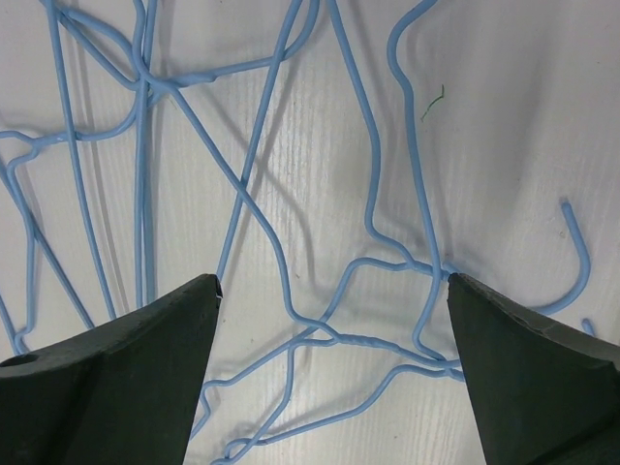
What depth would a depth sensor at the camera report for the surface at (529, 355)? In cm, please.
8.4 cm
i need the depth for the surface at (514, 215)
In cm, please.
18.6 cm
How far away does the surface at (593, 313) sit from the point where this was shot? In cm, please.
19.3 cm
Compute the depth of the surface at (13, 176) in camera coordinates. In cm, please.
25.7 cm
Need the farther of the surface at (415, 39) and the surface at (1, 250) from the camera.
the surface at (1, 250)
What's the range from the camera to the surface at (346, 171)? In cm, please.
20.1 cm
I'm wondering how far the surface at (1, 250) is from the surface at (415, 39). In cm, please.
28.7 cm
